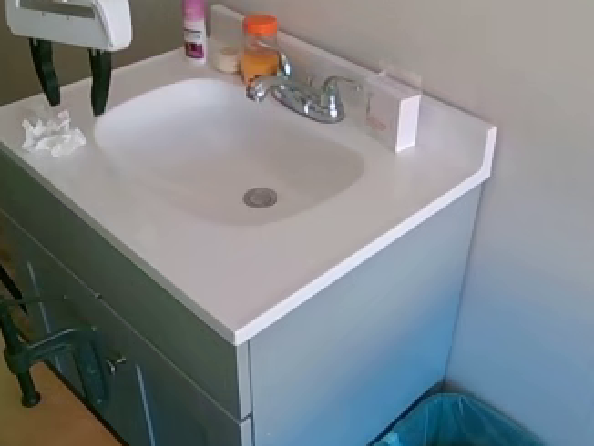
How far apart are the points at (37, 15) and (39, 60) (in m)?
0.068
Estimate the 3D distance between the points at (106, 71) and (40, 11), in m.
0.115
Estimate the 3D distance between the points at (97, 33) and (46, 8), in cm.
9.4
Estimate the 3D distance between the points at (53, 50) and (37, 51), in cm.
2.2
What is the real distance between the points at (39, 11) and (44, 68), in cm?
8.1
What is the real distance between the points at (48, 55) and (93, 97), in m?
0.098
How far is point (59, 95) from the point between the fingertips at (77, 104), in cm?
4.1
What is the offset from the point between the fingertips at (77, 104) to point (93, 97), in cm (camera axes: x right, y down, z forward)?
3.6, -0.5, -3.7
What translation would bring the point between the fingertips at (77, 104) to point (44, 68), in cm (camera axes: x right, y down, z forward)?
-4.2, -5.0, -1.2
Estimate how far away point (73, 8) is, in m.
0.933
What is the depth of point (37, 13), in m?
0.964
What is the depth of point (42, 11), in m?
0.959
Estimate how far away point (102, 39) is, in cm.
92.4
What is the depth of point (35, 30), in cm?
97.7
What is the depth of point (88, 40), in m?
0.938
